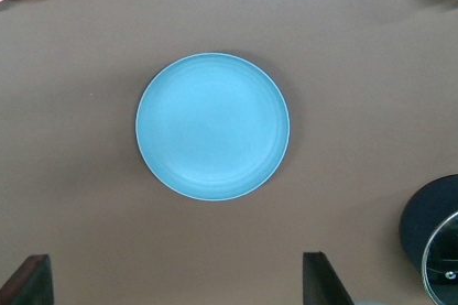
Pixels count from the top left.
**gripper has to go left to reach the blue plate at (214, 126)?
a. No b. Yes**
a

**How far is it, along the gripper's heading, from the fingertips to the blue plate at (214, 126)?
a. 41 cm b. 176 cm c. 20 cm d. 85 cm**
a

